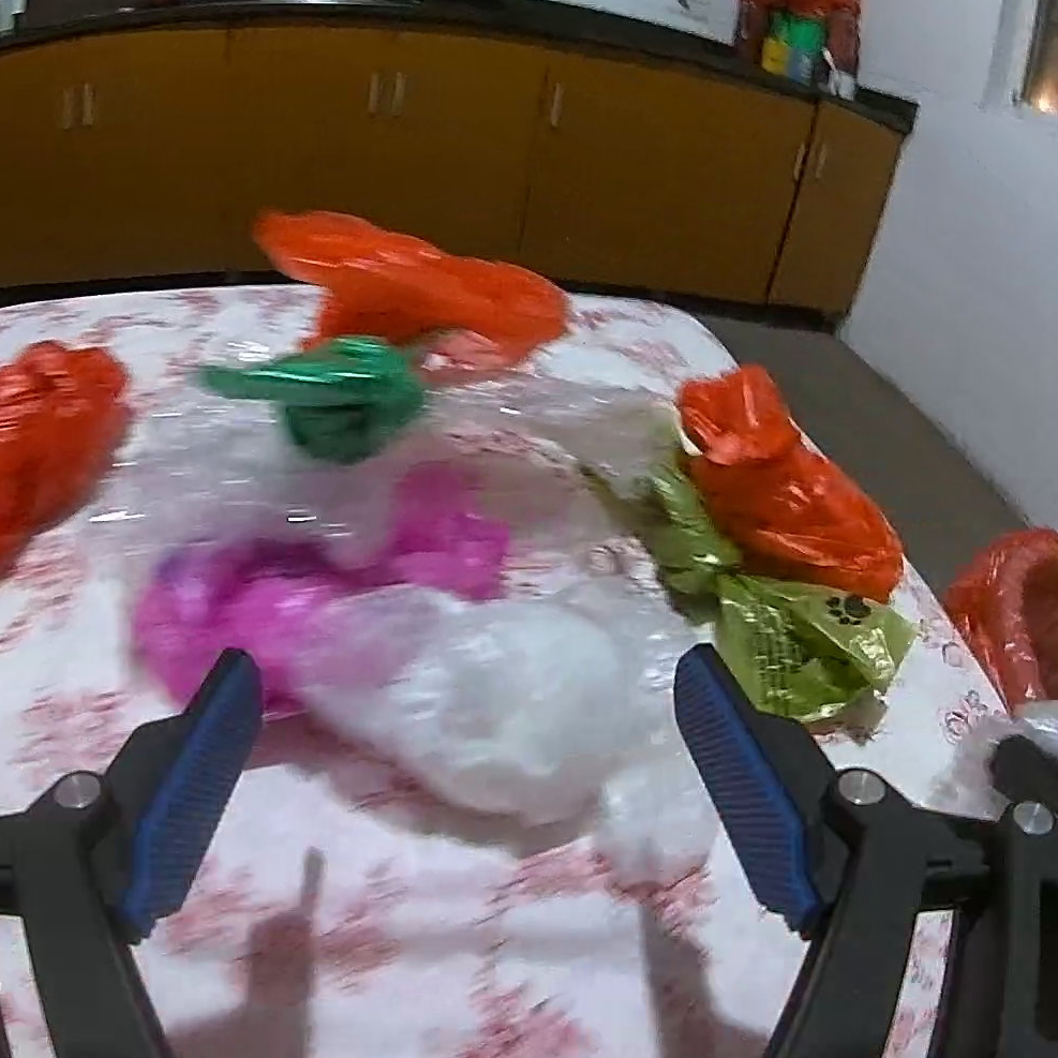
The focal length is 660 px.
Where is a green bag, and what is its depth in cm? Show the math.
Location: (345, 401)
Edges: (306, 350), (328, 462)
Apparent size = sqrt((328 - 306)^2 + (462 - 350)^2) = 114 px
Real size: about 3.1 cm
Distance from the camera = focal length * real size / apparent size = 660 * 3.1 / 114 = 17.9 cm
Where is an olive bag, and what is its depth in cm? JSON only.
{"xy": [786, 616], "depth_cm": 20.7}
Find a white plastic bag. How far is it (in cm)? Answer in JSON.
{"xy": [496, 702], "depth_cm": 15.0}
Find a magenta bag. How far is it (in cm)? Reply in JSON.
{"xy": [314, 574], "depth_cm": 17.0}
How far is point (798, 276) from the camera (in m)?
1.787
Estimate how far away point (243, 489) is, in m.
0.166
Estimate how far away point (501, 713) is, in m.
0.149
